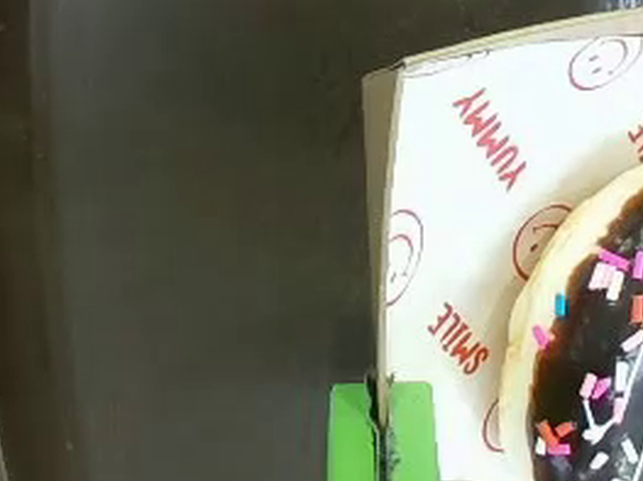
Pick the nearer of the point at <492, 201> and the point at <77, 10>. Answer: The point at <492, 201>, by the look of it.
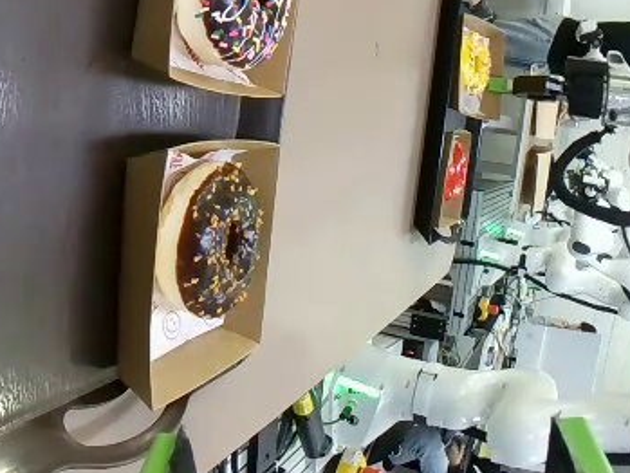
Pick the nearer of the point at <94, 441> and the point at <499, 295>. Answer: The point at <94, 441>, by the look of it.
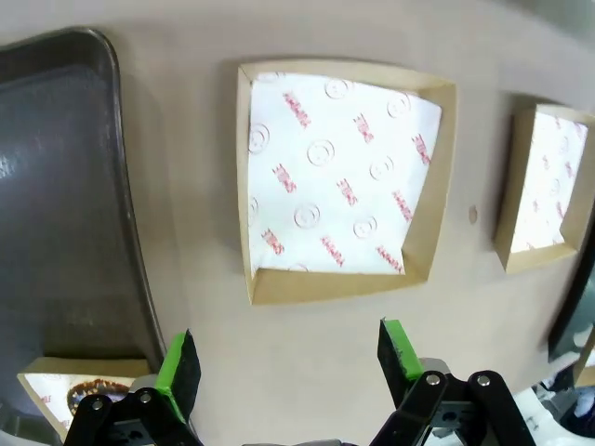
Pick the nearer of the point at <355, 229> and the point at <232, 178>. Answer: The point at <232, 178>, by the look of it.
